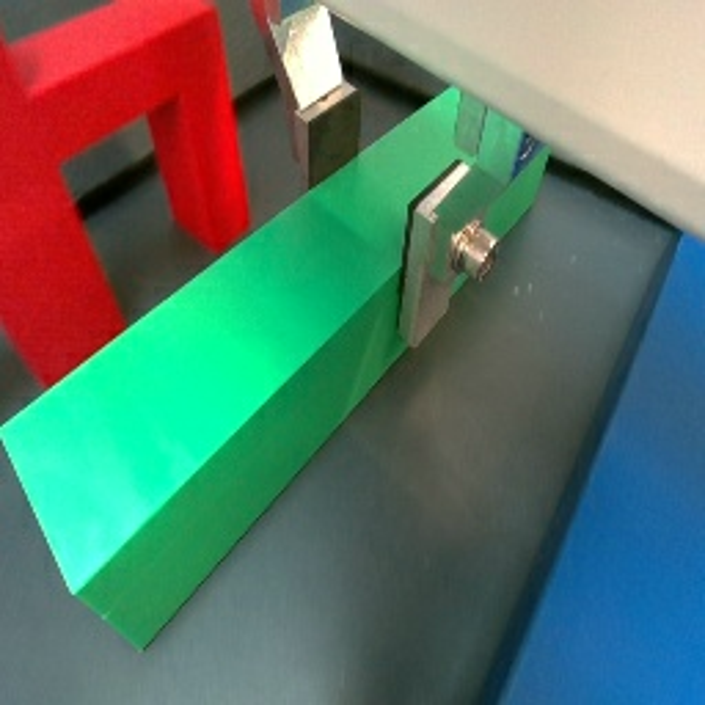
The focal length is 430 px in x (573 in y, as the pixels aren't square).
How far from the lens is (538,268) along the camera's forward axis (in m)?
0.177

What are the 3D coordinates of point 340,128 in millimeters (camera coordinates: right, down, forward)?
(-1, -61, 154)

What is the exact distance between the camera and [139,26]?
13.4cm

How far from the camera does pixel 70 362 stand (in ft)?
0.487

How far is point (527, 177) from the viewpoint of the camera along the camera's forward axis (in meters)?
0.185

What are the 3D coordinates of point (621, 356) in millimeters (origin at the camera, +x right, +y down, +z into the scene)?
(93, 0, 143)

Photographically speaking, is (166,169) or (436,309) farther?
(166,169)

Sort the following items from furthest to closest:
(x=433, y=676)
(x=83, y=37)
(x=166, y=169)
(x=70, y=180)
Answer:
(x=70, y=180) → (x=166, y=169) → (x=83, y=37) → (x=433, y=676)

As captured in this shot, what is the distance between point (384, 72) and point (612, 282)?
155 millimetres

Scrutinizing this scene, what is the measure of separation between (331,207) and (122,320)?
0.085 m

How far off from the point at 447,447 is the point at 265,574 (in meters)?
0.061

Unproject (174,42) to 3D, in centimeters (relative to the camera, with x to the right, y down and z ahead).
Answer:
(-5.4, -7.5, 13.6)

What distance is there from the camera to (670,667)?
72 millimetres

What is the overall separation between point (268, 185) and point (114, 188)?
0.073 m

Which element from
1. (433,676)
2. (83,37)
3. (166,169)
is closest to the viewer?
(433,676)

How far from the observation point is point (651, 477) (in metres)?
0.088

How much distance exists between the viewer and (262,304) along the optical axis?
0.127m

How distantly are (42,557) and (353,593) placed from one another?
3.42 inches

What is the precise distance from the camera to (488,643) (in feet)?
0.353

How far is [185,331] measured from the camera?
121mm

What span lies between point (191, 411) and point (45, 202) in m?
0.067

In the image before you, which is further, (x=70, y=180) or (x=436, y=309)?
(x=70, y=180)
